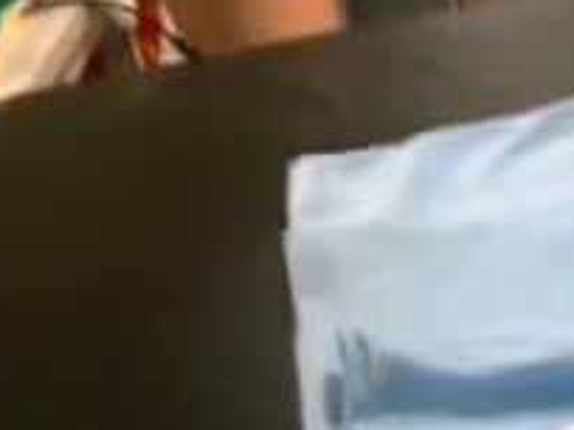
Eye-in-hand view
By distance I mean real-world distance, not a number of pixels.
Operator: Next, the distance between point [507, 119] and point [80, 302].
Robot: Approximately 25.2 cm
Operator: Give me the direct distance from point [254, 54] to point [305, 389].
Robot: Approximately 40.4 cm
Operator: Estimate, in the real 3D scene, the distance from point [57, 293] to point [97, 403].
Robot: Approximately 9.8 cm
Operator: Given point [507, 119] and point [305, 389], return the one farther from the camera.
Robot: Point [507, 119]
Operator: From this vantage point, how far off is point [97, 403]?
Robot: Approximately 38.1 cm
